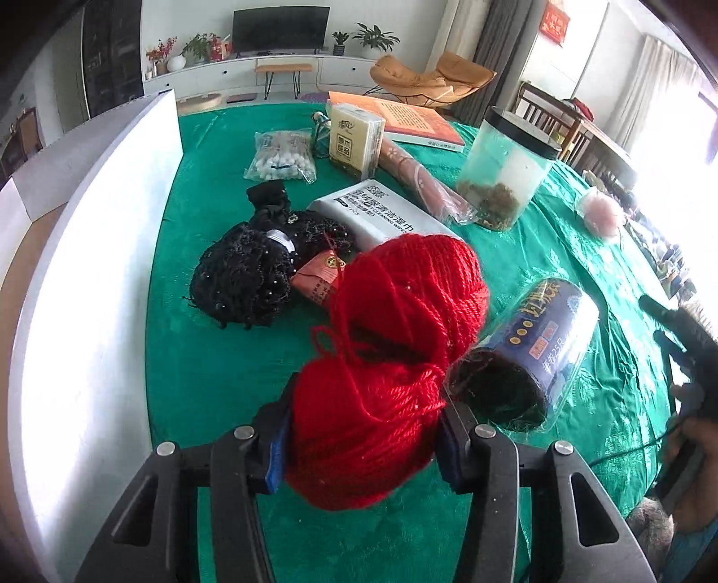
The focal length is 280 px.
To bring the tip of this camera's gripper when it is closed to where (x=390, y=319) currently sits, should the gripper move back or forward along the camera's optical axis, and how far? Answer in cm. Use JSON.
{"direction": "back", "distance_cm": 3.6}

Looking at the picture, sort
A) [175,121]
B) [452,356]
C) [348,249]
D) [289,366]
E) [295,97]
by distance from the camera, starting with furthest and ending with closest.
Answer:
[295,97] → [175,121] → [348,249] → [289,366] → [452,356]

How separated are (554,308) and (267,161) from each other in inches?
10.33

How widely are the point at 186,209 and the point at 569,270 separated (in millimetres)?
412

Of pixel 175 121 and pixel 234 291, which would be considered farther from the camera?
pixel 175 121

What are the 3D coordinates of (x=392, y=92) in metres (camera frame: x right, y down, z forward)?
(0.193, -1.438, 1.414)

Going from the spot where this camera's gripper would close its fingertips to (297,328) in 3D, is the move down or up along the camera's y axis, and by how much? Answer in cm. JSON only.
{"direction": "up", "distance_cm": 2.3}

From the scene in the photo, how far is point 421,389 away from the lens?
0.088 metres

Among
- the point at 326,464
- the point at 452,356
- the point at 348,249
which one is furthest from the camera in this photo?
the point at 348,249

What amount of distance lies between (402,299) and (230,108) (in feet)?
1.688

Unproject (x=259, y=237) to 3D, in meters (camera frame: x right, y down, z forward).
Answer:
(-0.062, -0.044, 0.154)

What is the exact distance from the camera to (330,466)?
0.075 meters

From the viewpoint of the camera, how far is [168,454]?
0.188ft

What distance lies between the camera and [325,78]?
183.9 centimetres

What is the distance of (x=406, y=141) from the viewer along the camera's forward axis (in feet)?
1.131

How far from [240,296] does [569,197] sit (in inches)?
22.99

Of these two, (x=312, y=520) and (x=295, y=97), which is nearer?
(x=312, y=520)

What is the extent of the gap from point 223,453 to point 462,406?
0.079m

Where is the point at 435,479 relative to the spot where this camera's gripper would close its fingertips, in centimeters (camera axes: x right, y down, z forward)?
(4.1, 6.1, 0.1)

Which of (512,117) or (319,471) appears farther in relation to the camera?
(512,117)

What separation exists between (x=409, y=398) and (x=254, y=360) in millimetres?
103

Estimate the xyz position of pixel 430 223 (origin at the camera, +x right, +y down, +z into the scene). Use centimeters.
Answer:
(5.6, -7.2, 21.7)

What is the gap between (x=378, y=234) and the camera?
195 millimetres

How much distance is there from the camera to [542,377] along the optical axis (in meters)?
0.108

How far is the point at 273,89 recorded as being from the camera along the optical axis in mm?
1802

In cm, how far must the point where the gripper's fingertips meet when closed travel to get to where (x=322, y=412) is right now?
5.0

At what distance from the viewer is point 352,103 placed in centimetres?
35.0
